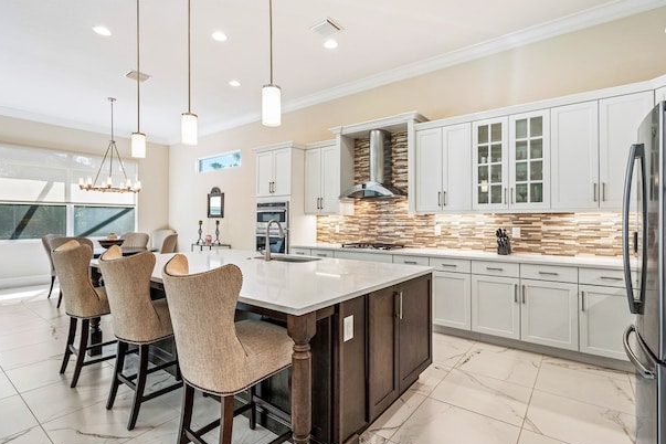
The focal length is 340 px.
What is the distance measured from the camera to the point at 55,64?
4314 millimetres

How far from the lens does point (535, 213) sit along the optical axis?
358cm

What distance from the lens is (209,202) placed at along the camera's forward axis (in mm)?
7193

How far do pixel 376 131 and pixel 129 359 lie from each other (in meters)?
3.58

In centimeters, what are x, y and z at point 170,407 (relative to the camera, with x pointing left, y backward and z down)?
(109, -232, 124)

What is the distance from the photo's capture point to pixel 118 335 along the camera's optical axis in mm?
2139

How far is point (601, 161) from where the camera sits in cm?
301

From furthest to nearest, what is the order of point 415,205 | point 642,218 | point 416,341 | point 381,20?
point 415,205 > point 381,20 > point 416,341 > point 642,218

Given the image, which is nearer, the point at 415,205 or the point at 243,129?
the point at 415,205

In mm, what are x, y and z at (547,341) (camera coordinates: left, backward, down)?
(-1906, -3092, 1064)

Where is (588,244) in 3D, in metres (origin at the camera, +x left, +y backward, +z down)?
(-2.45, -3.32, 0.21)

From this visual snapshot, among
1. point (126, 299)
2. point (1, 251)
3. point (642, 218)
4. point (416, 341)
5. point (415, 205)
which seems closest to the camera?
point (642, 218)

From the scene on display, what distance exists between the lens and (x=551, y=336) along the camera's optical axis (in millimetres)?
3070

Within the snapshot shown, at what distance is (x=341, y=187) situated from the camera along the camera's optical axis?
4.68 meters

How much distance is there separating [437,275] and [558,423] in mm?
1698

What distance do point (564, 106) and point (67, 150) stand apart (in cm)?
805

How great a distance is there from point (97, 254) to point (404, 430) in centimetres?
507

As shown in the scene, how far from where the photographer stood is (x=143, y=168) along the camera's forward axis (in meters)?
7.74

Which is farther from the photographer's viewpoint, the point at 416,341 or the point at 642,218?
the point at 416,341

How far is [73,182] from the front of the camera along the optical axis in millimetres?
6707

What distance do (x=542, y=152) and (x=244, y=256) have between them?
3030 mm

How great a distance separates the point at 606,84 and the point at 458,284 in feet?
7.69
